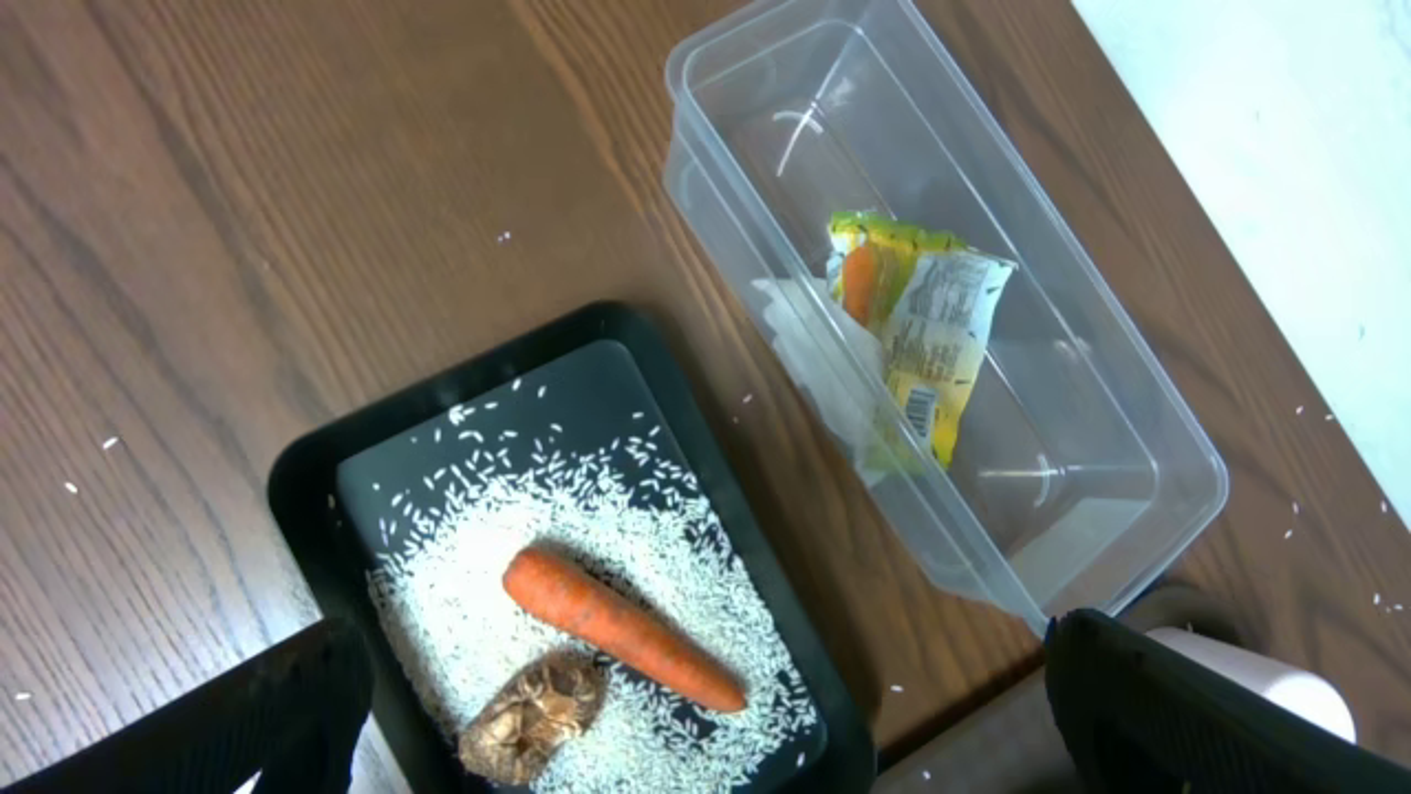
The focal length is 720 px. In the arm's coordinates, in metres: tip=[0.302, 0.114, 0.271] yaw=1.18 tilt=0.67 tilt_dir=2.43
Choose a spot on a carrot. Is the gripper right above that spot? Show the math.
Carrot: at (552, 587)
Where the gripper would land: (572, 555)
Error right in the image ≈ -0.010 m
Error up in the image ≈ -0.014 m
Image right, in the arm's axes = (cos(yaw), sin(yaw)) = (cos(1.18), sin(1.18)) = (0.381, 0.925)
Image up, in the arm's axes = (-sin(yaw), cos(yaw)) = (-0.925, 0.381)
Move = error right · image right + error up · image up = -0.010 · (0.381, 0.925) + (-0.014) · (-0.925, 0.381) = (0.009, -0.015) m
Target = tip + move = (0.302, 0.114) + (0.009, -0.015) = (0.311, 0.099) m
Distance to move = √(0.009² + (-0.015)²) = 0.017 m
Lined up (within 0.02 m)? 0.017 < 0.02, so yes
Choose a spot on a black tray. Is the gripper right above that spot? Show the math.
Black tray: at (325, 532)
Where the gripper would land: (572, 555)
Error right in the image ≈ -0.114 m
Error up in the image ≈ 0.010 m
Image right, in the arm's axes = (cos(yaw), sin(yaw)) = (cos(1.18), sin(1.18)) = (0.381, 0.925)
Image up, in the arm's axes = (-sin(yaw), cos(yaw)) = (-0.925, 0.381)
Move = error right · image right + error up · image up = -0.114 · (0.381, 0.925) + 0.010 · (-0.925, 0.381) = (-0.053, -0.102) m
Target = tip + move = (0.302, 0.114) + (-0.053, -0.102) = (0.249, 0.012) m
Distance to move = √((-0.053)² + (-0.102)²) = 0.115 m
Lined up (within 0.02 m)? 0.115 ≥ 0.02, so no
